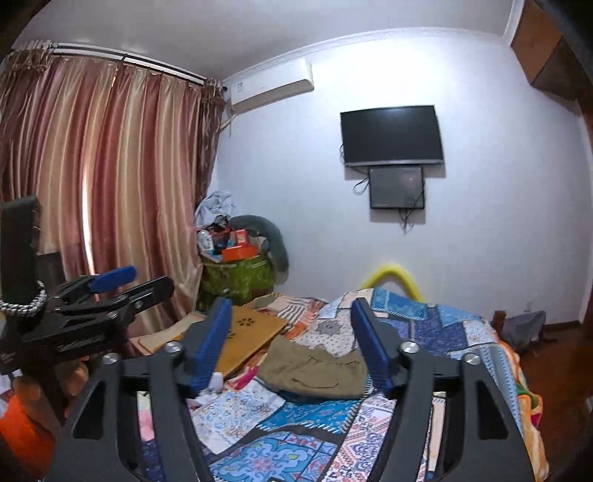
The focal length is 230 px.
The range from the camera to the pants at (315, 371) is 53.7 centimetres.
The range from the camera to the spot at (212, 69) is 175.0 centimetres.
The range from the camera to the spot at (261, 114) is 190.2 centimetres.
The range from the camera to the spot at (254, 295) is 177.1 centimetres.
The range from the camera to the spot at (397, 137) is 131.2 centimetres.
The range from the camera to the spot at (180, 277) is 170.6 centimetres.
